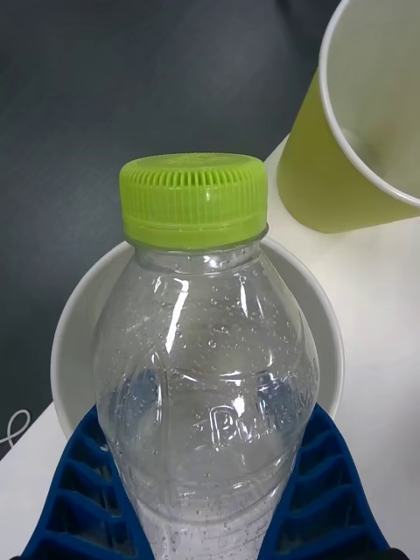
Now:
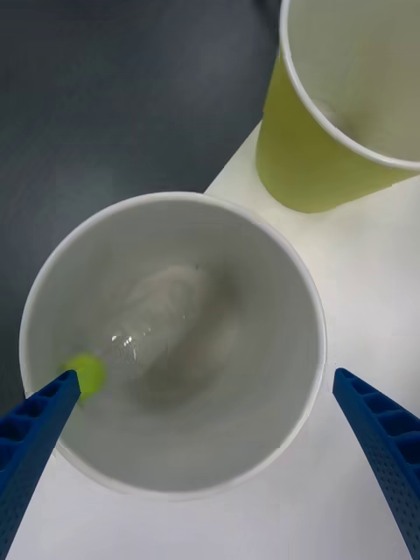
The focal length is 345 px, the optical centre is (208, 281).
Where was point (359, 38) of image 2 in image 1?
[391, 67]
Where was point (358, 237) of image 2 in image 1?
[373, 260]
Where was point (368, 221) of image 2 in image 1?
[384, 245]
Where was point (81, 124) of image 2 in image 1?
[107, 129]
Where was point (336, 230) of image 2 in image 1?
[352, 251]
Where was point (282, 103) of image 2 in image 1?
[312, 132]
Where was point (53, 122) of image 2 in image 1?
[80, 125]
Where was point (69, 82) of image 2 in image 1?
[98, 86]
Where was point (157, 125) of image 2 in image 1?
[182, 135]
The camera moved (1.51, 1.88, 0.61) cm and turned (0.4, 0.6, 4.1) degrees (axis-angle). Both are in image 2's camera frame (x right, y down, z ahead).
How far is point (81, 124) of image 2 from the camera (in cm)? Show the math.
In image 1: (107, 129)
Lens distortion: small
Corrected for the turn = (107, 129) rotated by (-0.4, -0.6, -4.1) degrees = (93, 139)
Parallax in y = 139 − 124 = 15 px
Pixels from centre = 139 − 281 = -142 px
Depth = (focal length × move down − pixels from centre × move ahead) / parallax = (345 × 1.88 − (-142) × 0.61) / 15 = (648.6 − (-86.62)) / 15 = 735.22 / 15 = 49.0 cm
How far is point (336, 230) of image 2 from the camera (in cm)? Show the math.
In image 1: (352, 251)
Lens distortion: small
Corrected for the turn = (352, 251) rotated by (-0.4, -0.6, -4.1) degrees = (345, 244)
Parallax in y = 244 − 230 = 14 px
Pixels from centre = 244 − 281 = -37 px
Depth = (focal length × move down − pixels from centre × move ahead) / parallax = (345 × 1.88 − (-37) × 0.61) / 14 = (648.6 − (-22.57)) / 14 = 671.17 / 14 = 47.9 cm
